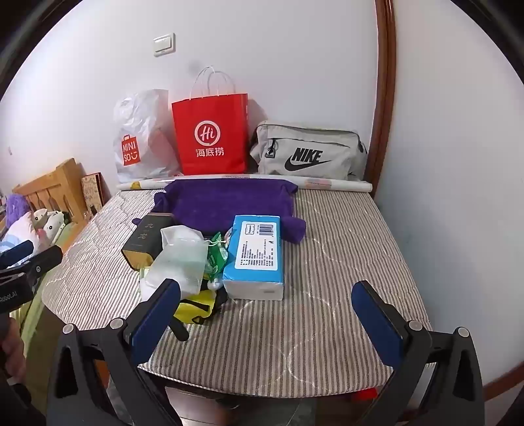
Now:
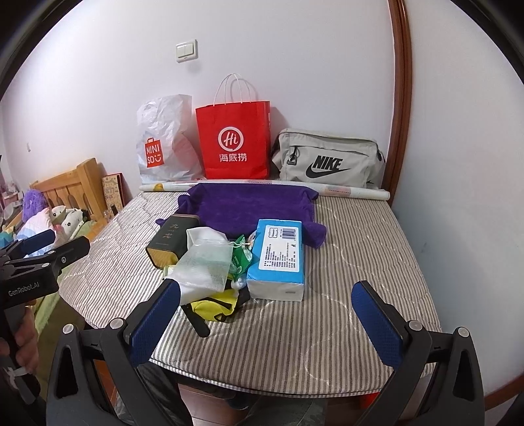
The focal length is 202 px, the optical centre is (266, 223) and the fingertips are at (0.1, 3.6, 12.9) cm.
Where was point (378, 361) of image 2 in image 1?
[365, 360]
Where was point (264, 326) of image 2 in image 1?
[244, 327]
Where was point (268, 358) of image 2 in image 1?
[249, 360]
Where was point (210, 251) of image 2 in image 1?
[185, 251]
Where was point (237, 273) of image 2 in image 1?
[214, 273]
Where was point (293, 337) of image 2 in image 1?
[274, 338]
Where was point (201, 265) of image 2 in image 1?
[175, 266]
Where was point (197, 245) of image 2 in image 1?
[172, 244]
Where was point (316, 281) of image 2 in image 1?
[296, 279]
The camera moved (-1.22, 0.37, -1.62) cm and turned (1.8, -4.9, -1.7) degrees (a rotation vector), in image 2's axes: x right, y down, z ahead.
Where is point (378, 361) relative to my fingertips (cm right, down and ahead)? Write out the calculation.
Match in image 1: (365, 360)
Lens distortion: too large to triangulate
Estimated depth ≈ 22.1 cm
Right of the camera ≈ 17.3 cm
Down from the camera ≈ 21.3 cm
Offset = (right, down, depth) − fingertips = (17.3, 21.3, 22.1) − (0.1, 3.6, 12.9) = (17.2, 17.7, 9.2) cm
Between the fingers? no
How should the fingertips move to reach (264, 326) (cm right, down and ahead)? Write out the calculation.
Match in image 1: (244, 327)
Lens distortion: too large to triangulate
Estimated depth ≈ 29.2 cm
Right of the camera ≈ -0.3 cm
Down from the camera ≈ 16.4 cm
Offset = (right, down, depth) − fingertips = (-0.3, 16.4, 29.2) − (0.1, 3.6, 12.9) = (-0.4, 12.8, 16.3) cm
Between the fingers? no
